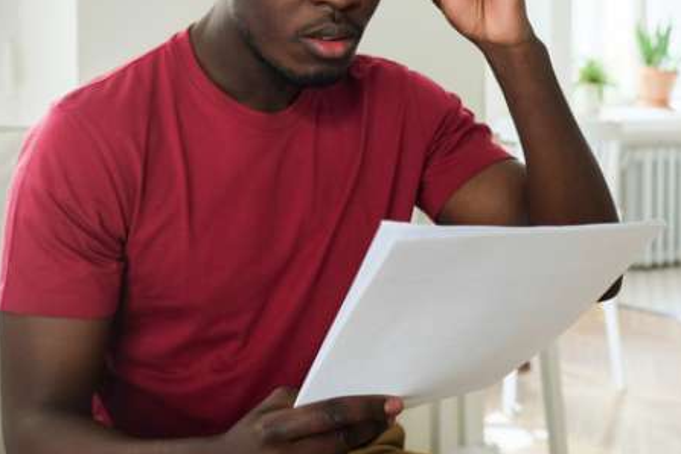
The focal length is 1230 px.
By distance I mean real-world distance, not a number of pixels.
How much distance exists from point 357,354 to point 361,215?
453 mm

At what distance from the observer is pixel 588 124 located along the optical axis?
12.1ft

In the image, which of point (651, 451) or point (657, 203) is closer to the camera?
point (651, 451)

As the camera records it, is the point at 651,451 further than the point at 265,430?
Yes

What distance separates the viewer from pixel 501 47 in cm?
148

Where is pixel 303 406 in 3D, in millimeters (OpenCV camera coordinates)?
(-32, 156, 1078)

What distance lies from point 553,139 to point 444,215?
0.19 meters

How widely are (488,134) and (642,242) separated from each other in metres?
0.47

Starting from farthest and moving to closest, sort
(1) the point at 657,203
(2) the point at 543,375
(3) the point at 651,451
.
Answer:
(1) the point at 657,203 → (3) the point at 651,451 → (2) the point at 543,375

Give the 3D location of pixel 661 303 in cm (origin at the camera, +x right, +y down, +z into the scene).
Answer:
(135, 32, 513)

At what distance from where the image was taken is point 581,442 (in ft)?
11.0

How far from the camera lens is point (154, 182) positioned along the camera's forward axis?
4.45 feet

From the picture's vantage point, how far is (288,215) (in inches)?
56.0

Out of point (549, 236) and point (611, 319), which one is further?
point (611, 319)

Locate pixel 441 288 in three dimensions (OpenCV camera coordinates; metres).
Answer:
(0.09, 0.05, 1.05)

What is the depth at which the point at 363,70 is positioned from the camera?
5.14 ft

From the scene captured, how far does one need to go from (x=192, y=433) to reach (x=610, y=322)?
8.61ft

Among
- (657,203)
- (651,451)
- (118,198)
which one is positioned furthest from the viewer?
(657,203)

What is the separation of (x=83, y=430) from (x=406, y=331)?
0.36 m

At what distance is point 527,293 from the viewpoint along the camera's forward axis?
1143 mm

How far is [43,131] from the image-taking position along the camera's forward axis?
1330 mm

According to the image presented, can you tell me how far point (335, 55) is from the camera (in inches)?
53.1

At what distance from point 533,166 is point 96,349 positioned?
1.87 ft
